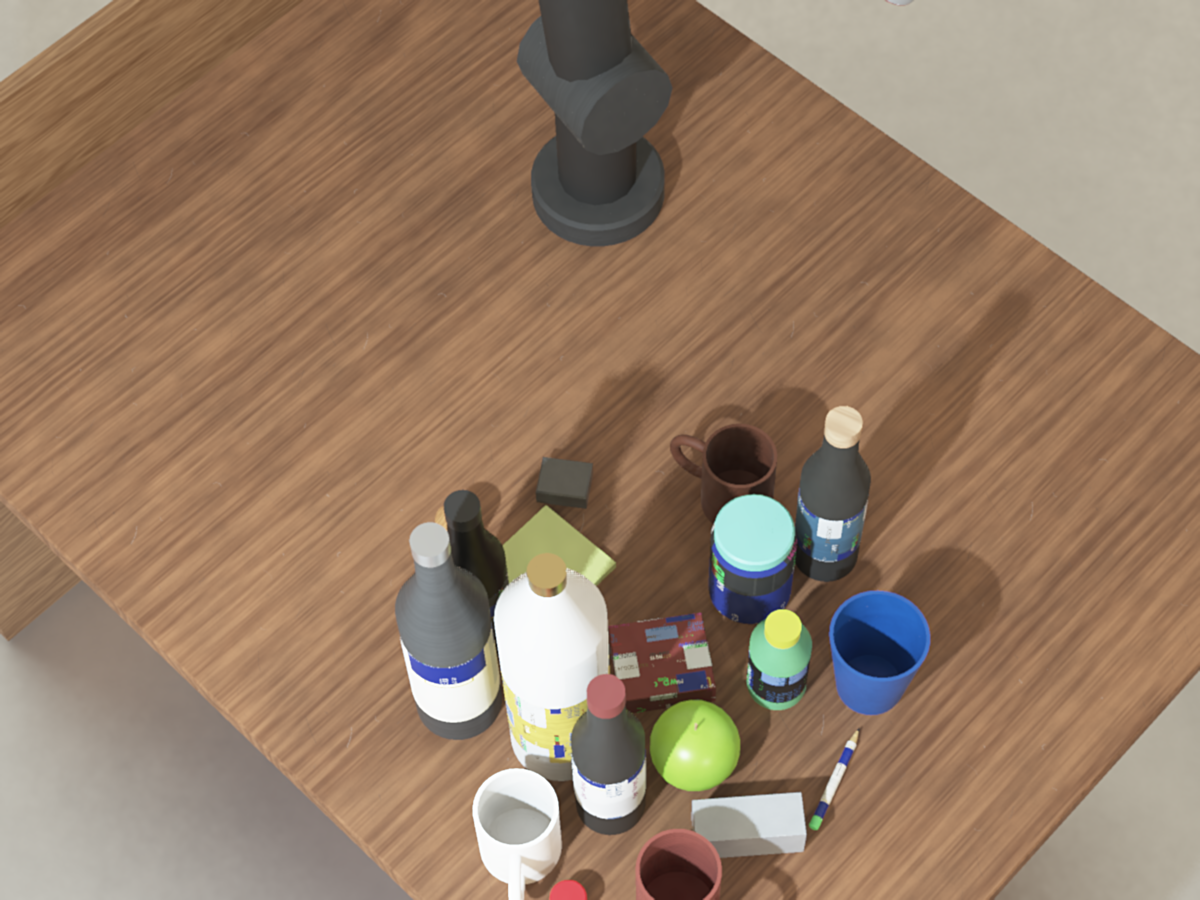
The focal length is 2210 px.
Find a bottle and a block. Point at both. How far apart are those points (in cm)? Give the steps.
Bottle: pixel (779, 661), depth ≈ 185.8 cm
Block: pixel (751, 824), depth ≈ 183.5 cm
Offset across the image ≈ 13.6 cm
Depth offset = 185.8 - 183.5 = 2.3 cm
Total distance = √(offset across the image² + depth offset²) = √(13.6² + 2.3²) = 13.8 cm
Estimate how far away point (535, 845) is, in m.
1.788
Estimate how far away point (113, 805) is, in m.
2.598
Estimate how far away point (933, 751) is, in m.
1.910
